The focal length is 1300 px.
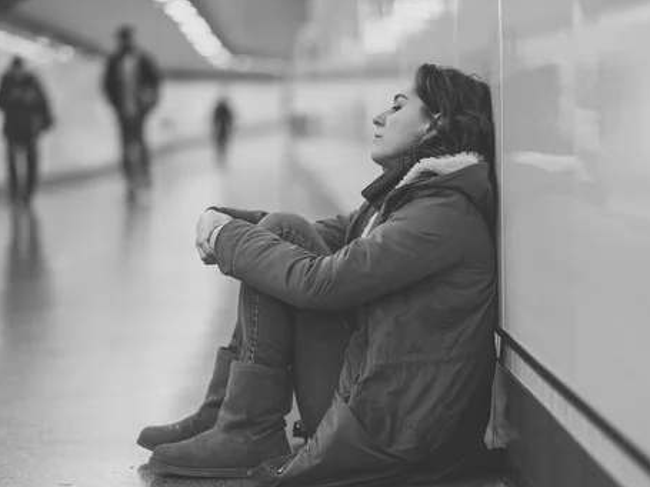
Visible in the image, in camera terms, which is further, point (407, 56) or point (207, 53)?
point (207, 53)

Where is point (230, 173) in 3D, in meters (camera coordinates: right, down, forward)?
(-1.92, -1.43, 26.71)

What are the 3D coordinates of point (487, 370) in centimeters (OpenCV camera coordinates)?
(43, 34, 347)

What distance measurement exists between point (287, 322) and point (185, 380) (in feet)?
5.31

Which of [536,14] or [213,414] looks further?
[213,414]

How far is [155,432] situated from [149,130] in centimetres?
4090

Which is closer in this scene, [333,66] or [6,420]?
[6,420]

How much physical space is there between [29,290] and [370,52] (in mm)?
3690

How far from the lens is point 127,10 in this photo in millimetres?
34335

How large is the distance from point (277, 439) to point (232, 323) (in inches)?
121

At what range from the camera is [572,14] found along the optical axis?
2803mm

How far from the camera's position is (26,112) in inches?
670

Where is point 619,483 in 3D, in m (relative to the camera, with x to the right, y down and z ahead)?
(0.54, 0.44, 2.36)

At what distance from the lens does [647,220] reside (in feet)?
7.19

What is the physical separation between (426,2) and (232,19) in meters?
34.5

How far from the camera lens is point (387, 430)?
3.30m

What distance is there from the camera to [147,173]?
19316mm

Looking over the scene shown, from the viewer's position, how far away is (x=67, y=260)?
9.83 m

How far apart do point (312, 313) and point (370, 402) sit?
0.34m

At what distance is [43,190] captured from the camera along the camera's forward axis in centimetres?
2133

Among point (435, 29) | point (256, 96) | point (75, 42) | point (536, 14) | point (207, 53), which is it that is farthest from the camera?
point (256, 96)

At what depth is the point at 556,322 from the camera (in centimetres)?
294

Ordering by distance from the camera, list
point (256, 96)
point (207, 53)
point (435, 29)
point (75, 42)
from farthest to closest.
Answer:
1. point (256, 96)
2. point (207, 53)
3. point (75, 42)
4. point (435, 29)
